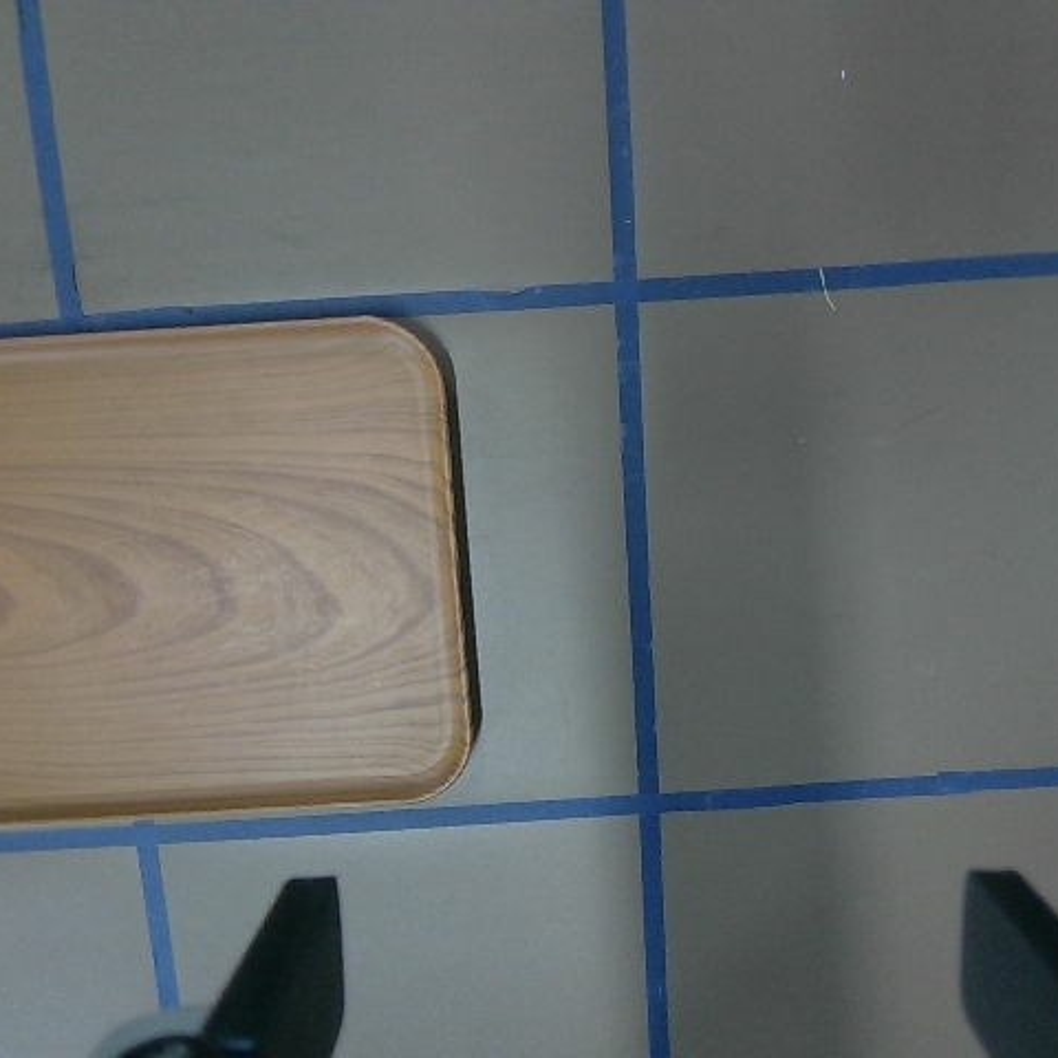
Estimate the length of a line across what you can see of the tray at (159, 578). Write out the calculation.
Actual span ≈ 22.4 cm
Edges: (141, 333), (167, 812)
Span in the image = √((167 - 141)² + (812 - 333)²) = 480 px
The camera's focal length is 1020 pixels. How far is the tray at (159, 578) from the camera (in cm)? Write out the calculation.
Depth = focal length · actual span / span in the image = 1020 · 22.4 / 480 = 47.6 cm
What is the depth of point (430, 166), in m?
0.434
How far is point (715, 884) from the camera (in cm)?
49.7
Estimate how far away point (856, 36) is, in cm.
42.6
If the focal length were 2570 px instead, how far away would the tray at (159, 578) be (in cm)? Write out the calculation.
Depth = focal length · actual span / span in the image = 2570 · 22.4 / 480 = 119.9 cm
